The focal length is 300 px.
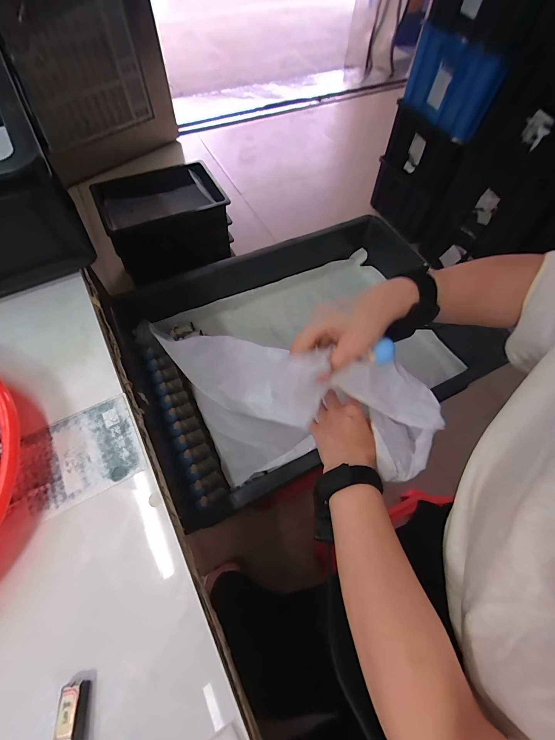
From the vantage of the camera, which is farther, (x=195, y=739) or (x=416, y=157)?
(x=416, y=157)

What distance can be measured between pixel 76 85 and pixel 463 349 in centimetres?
204.6

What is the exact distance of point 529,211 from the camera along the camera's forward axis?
3.449ft

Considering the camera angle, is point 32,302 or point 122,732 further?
point 32,302

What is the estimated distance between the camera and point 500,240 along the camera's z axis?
1.146 meters

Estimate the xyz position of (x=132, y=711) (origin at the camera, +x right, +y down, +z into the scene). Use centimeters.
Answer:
(-9.3, 21.9, 19.5)

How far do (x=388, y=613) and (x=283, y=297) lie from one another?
57.4 centimetres

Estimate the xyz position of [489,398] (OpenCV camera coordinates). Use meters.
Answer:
(0.674, 0.091, 0.967)

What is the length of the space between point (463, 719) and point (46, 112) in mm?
2250

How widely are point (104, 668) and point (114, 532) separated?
83 mm

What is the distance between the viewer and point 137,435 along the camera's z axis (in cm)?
28.0

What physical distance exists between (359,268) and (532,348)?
48.9 cm

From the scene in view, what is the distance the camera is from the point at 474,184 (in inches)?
43.78

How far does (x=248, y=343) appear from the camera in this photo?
0.517 m

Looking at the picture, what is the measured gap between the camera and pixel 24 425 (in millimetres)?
281

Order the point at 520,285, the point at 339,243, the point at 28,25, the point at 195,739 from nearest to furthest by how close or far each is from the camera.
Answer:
the point at 195,739 → the point at 520,285 → the point at 339,243 → the point at 28,25

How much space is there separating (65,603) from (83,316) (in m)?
0.265

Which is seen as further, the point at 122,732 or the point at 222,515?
the point at 222,515

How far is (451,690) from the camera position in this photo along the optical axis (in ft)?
0.620

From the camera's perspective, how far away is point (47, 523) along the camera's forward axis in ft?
0.801

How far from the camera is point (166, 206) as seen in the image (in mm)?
1199

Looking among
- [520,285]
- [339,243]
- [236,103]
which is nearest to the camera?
[520,285]

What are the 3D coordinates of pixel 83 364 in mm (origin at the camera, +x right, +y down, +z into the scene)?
(-198, -6, 311)
